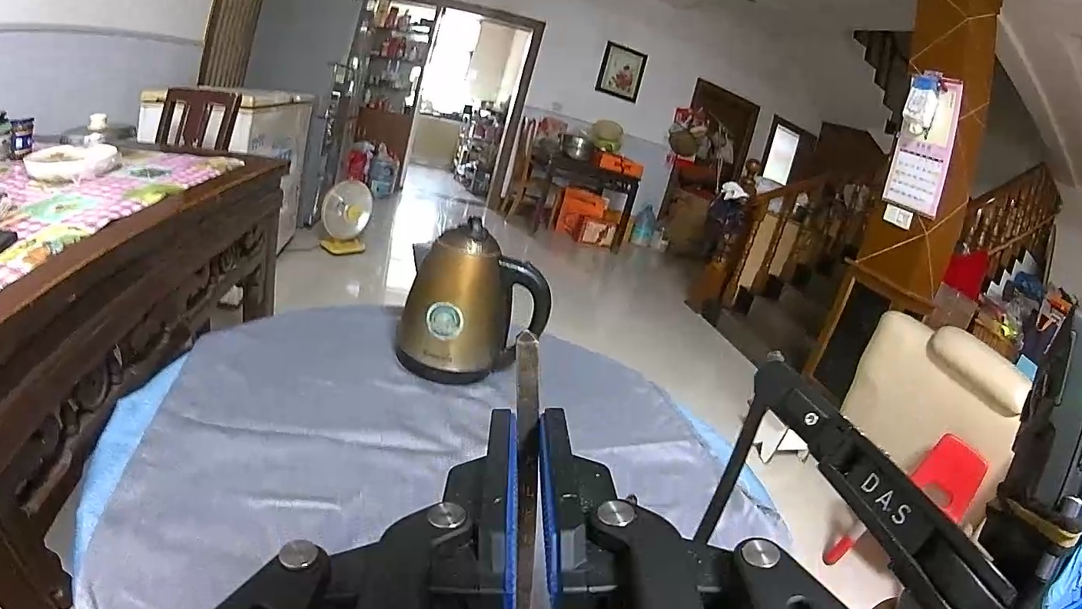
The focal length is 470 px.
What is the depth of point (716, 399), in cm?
218.0
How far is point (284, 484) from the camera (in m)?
0.418
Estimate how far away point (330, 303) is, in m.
2.059
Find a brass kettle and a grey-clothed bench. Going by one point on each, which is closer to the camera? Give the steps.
Brass kettle: at (463, 312), depth: about 64.9 cm
Grey-clothed bench: at (275, 450), depth: about 45.6 cm
Compare the depths: 45.6 < 64.9
Answer: grey-clothed bench
